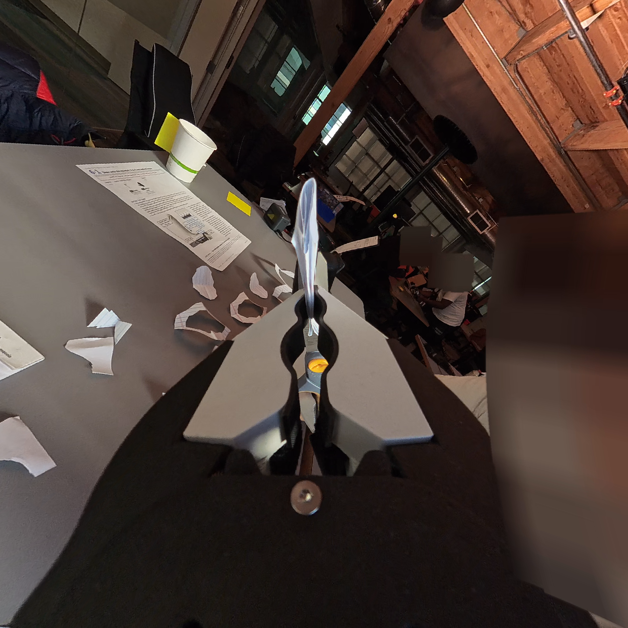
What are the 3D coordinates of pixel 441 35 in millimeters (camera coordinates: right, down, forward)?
(1433, -3137, 2971)

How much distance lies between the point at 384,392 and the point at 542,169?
4.956 m

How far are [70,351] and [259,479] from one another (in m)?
0.311

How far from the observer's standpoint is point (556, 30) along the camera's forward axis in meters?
2.270

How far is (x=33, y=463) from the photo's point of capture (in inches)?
7.83

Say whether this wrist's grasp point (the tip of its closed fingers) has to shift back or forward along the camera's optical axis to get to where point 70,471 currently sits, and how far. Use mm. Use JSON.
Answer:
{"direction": "forward", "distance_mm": 58}

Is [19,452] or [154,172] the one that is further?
[154,172]

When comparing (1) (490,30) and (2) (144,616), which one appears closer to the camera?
(2) (144,616)

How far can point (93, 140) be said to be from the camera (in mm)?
664

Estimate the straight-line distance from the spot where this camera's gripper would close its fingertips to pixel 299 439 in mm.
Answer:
298

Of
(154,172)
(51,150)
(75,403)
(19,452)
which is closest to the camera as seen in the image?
(19,452)

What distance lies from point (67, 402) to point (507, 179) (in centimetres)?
482.1

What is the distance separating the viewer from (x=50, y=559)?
7.00 inches

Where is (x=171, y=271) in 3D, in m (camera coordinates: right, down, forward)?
(-0.231, -0.068, 0.428)

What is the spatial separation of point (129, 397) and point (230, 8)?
438.8 centimetres

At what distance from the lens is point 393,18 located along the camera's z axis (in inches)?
116.29

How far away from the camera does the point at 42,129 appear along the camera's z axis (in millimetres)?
592

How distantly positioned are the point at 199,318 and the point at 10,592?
0.966 ft

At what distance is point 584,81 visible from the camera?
278.2cm

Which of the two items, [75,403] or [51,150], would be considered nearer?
[75,403]

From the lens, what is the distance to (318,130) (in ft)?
11.686

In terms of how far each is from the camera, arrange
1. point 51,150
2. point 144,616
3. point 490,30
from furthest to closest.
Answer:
point 490,30 → point 51,150 → point 144,616

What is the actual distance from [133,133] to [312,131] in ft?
8.972

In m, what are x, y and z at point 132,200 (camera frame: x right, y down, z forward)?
(-0.329, -0.206, 0.479)

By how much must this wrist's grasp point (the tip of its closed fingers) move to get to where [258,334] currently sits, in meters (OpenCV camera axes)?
(-0.020, 0.022, -0.054)

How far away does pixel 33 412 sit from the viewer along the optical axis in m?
0.218

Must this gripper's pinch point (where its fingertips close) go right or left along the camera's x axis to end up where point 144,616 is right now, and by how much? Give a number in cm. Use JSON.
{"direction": "left", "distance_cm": 2.4}
